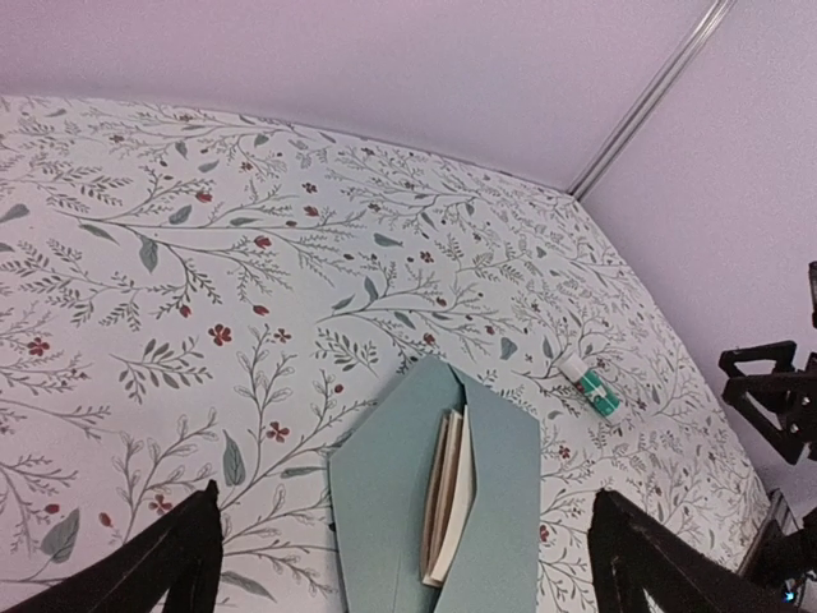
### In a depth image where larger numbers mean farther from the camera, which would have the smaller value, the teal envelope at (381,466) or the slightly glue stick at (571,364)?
The teal envelope.

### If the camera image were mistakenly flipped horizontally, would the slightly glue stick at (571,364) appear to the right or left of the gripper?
Left.

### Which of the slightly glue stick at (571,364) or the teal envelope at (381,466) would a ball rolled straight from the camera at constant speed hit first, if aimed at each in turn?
The teal envelope.

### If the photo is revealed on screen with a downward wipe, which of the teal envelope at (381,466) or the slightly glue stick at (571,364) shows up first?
The slightly glue stick.

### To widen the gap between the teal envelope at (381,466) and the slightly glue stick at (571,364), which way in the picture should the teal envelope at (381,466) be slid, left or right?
Left.

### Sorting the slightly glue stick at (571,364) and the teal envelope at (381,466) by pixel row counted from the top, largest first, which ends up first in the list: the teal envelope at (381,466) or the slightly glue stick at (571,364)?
The teal envelope.

